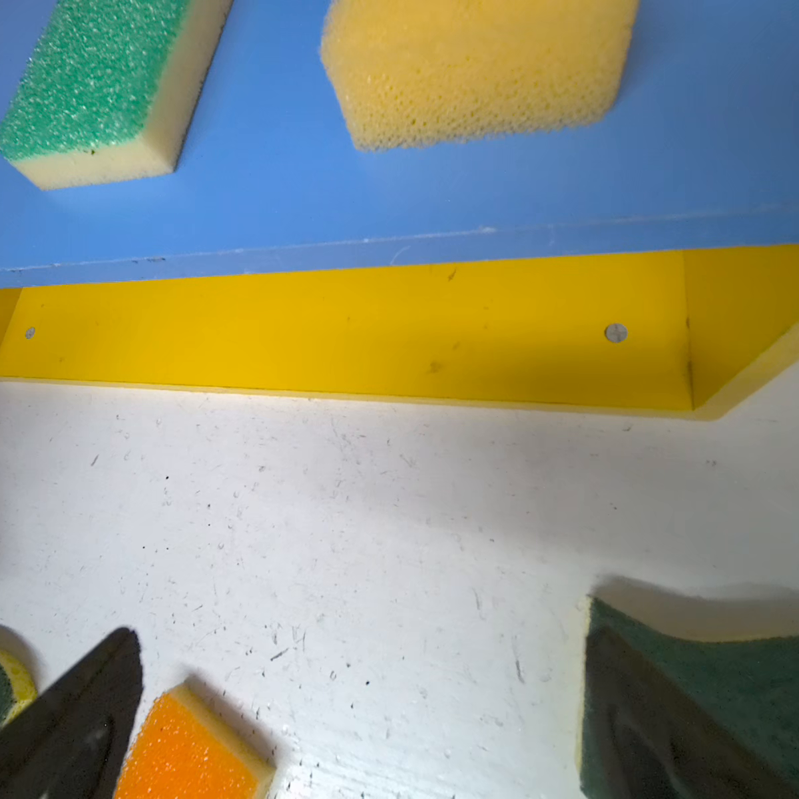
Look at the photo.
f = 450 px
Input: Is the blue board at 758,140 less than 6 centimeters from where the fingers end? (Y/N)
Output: N
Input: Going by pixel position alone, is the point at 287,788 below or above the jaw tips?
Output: below
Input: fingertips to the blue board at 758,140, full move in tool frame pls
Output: right 8.6 centimeters; up 8.9 centimeters; forward 4.6 centimeters
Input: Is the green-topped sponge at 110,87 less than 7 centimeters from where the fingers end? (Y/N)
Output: N
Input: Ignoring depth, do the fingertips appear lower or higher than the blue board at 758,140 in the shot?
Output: lower
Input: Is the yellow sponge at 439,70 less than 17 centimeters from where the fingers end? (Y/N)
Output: Y
